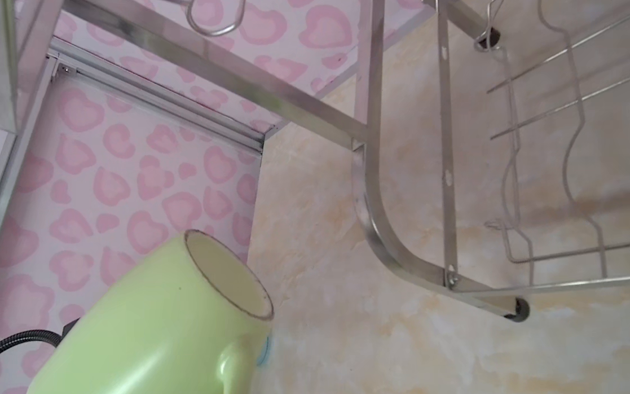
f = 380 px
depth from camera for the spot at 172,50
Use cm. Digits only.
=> 18.3
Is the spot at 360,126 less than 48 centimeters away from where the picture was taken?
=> yes
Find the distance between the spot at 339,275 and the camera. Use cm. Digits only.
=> 45.0
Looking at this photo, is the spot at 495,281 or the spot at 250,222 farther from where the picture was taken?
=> spot at 250,222
